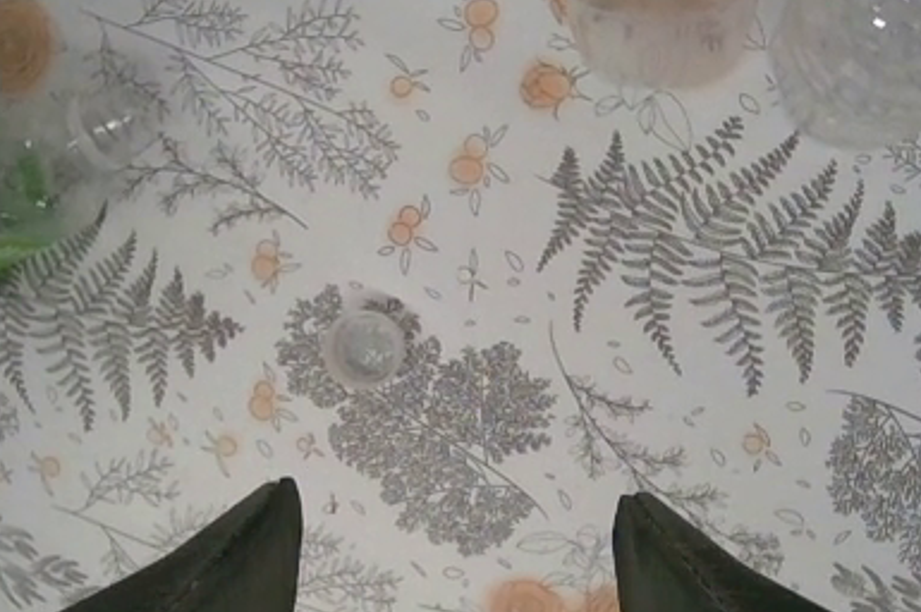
On which side of the small pale bottle cap seen at (369, 343) does the gripper appear in the picture, right or left?
right

If the camera-carrying gripper advances 0.3 meters, do the fingertips stop short of the point even with the small pale bottle cap seen at (369, 343)? Yes or no?
no

